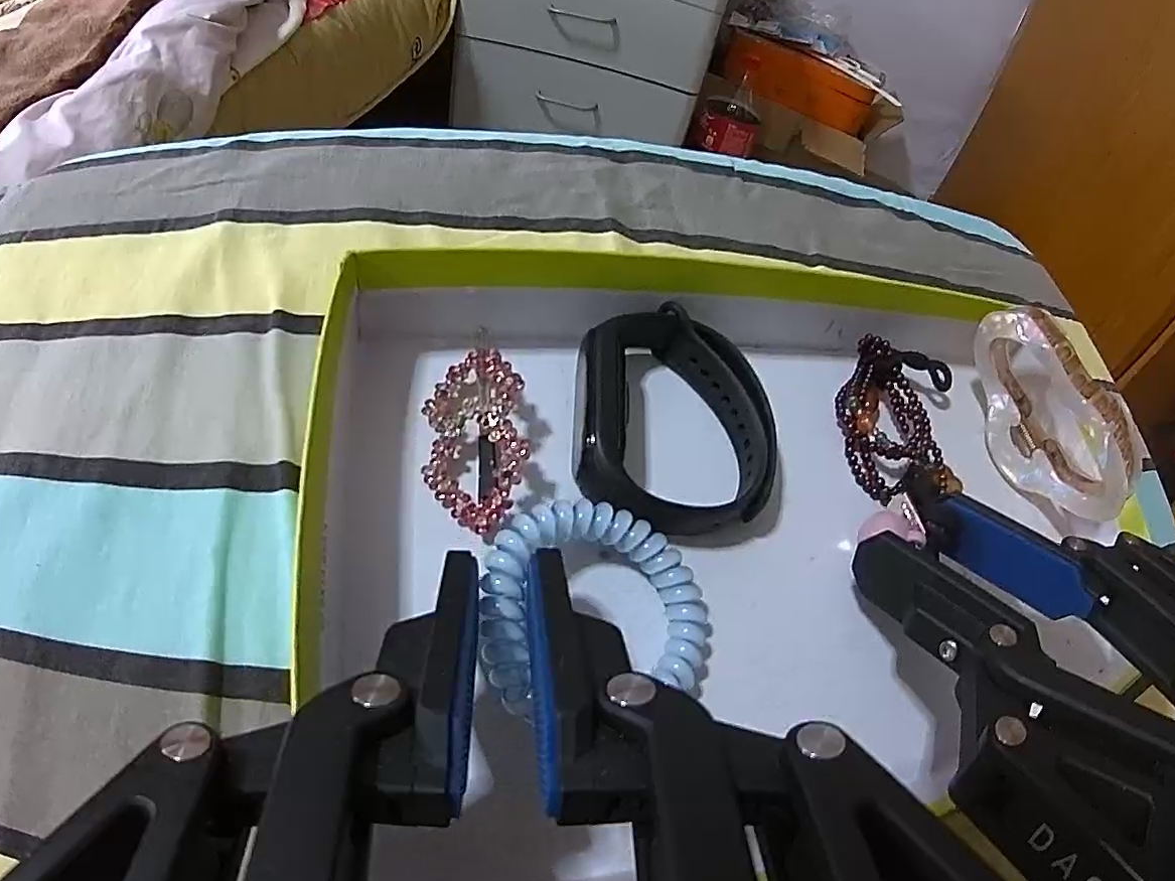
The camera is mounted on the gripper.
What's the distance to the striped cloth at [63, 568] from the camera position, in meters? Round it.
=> 0.13m
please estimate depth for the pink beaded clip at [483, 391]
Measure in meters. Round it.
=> 0.16m
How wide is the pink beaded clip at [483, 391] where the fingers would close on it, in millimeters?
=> 24mm
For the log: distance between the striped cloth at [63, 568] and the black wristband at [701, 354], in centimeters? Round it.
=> 18cm
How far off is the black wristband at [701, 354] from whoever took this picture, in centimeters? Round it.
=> 17cm
